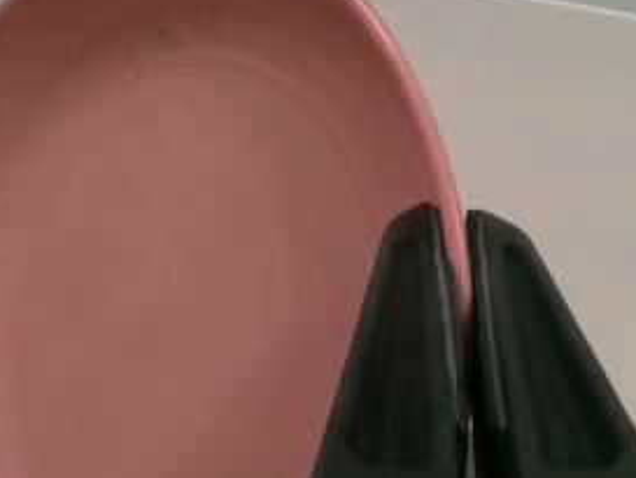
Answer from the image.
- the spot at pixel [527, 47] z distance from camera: 70 cm.
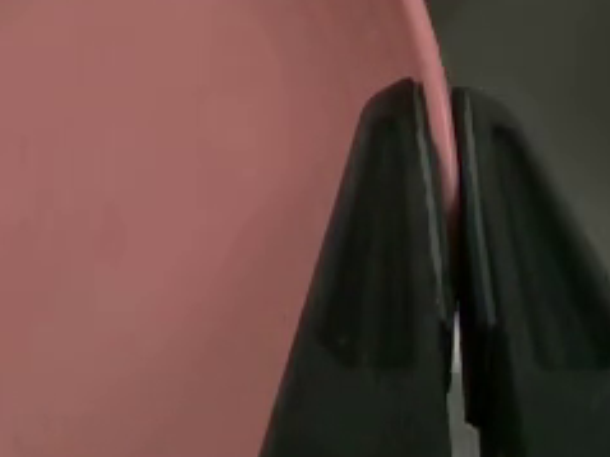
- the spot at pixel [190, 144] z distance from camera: 17 cm.
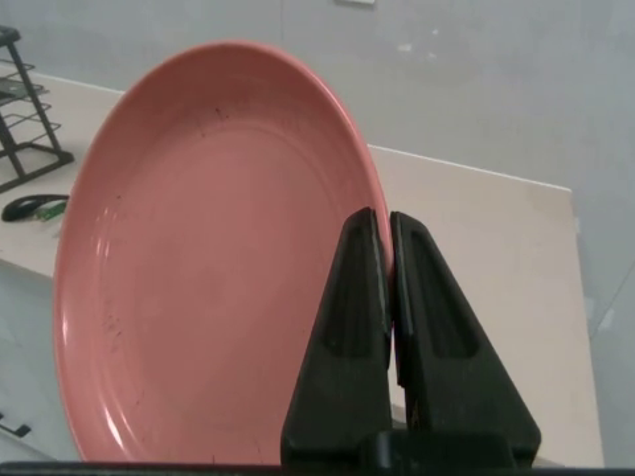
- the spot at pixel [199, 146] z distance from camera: 18 cm.
